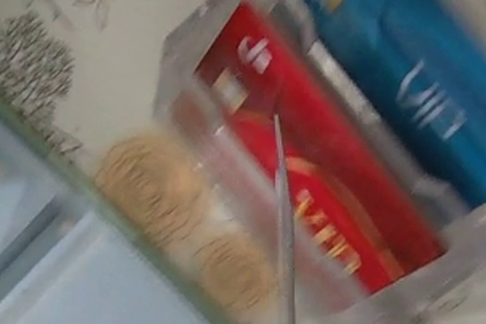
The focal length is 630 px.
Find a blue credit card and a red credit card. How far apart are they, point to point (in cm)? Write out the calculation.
Blue credit card: at (465, 120), depth ≈ 16.4 cm
Red credit card: at (255, 71), depth ≈ 18.0 cm
Difference in the image plane ≈ 5.8 cm
Depth difference = 18.0 - 16.4 = 1.6 cm
Total distance = √(difference in the image plane² + depth difference²) = √(5.8² + 1.6²) = 6.0 cm
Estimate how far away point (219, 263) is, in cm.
22.1
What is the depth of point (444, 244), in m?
0.17
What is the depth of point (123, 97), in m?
0.22
